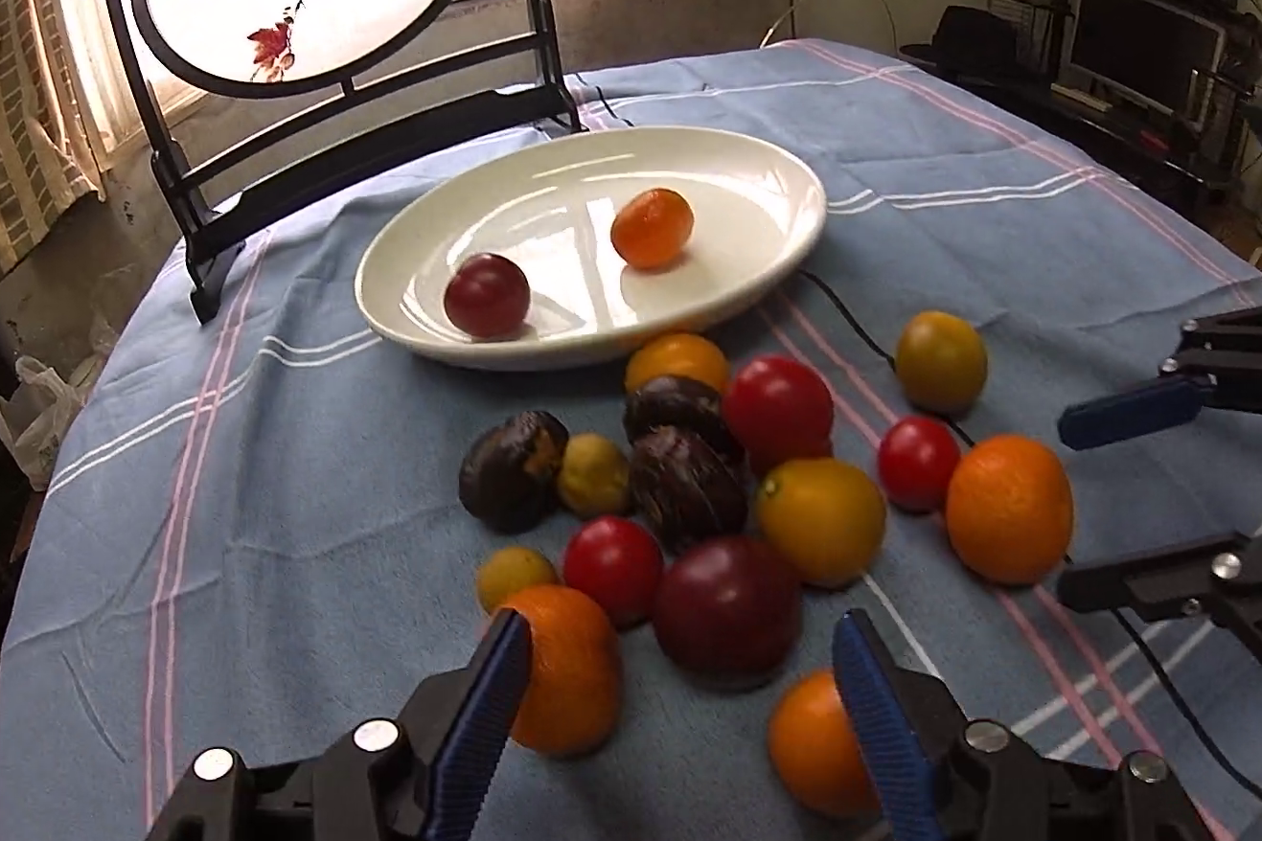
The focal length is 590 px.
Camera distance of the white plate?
~33.6 cm
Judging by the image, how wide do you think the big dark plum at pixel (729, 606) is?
~3.9 cm
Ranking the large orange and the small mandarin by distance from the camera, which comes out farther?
The small mandarin
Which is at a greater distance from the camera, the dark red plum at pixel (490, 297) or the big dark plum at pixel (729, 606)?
The dark red plum
